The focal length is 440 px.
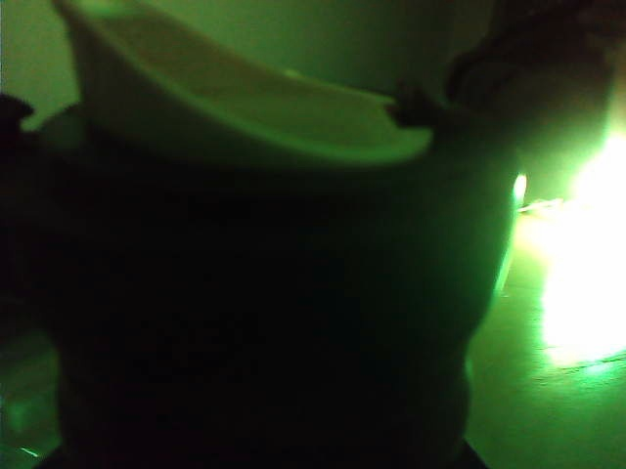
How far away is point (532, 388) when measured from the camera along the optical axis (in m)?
0.630

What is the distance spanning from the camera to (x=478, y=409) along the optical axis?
57.5 centimetres
